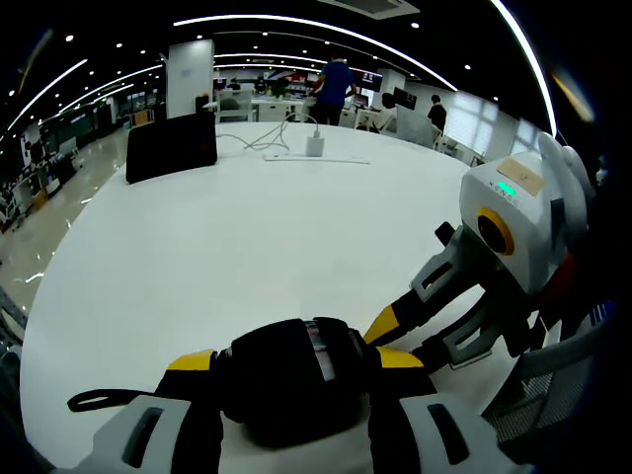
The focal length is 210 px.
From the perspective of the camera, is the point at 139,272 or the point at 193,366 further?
the point at 139,272

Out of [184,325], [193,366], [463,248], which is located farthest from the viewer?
[184,325]

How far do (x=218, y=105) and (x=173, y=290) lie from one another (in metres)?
3.074

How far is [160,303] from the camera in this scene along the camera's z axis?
16.7 centimetres

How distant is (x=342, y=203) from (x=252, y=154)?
29.6 cm

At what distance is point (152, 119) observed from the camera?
11.859 ft

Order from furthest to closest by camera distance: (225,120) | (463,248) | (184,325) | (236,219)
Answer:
(225,120)
(236,219)
(184,325)
(463,248)

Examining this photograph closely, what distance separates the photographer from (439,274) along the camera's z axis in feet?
0.455

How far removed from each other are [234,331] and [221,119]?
3080mm

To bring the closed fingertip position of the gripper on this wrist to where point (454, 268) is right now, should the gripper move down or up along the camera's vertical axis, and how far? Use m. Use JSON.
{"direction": "up", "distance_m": 0.045}

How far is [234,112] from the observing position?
2.306m

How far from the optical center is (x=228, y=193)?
1.084ft

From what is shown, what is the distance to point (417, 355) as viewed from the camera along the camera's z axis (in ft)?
0.396

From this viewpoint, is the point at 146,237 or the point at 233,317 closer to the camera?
the point at 233,317

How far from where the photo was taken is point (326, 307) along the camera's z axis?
0.644 feet

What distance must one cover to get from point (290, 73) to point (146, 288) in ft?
21.636

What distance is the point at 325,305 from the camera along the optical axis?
0.197 m

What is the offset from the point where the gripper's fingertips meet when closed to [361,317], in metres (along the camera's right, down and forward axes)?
(0.050, 0.007, 0.076)

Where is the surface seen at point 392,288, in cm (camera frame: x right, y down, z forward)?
(9.8, 4.5, 22.2)

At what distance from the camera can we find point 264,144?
1.857 feet

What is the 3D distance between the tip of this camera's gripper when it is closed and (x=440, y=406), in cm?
8.2

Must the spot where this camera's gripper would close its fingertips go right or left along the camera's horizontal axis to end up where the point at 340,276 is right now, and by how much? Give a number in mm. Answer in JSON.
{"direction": "right", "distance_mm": 34}

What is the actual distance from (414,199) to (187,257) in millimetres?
448

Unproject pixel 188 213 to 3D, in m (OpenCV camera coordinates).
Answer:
(-0.177, -0.053, 0.277)

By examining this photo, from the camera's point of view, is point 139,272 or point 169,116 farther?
point 169,116

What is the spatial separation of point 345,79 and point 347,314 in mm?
3150

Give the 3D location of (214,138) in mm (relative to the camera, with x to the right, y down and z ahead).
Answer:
(-213, -258, 408)
